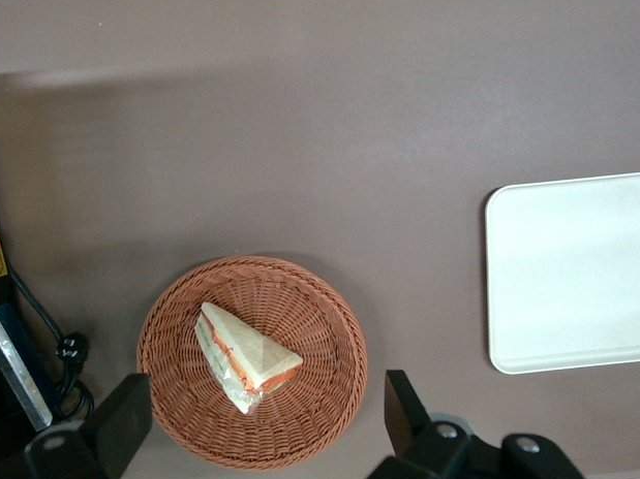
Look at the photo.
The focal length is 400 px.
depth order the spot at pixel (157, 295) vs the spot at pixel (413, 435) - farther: the spot at pixel (157, 295)
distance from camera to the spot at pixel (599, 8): 49.1 cm
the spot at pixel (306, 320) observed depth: 53.9 cm
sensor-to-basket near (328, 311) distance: 52.2 cm
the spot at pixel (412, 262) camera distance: 54.0 cm
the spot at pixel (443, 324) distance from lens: 55.4 cm
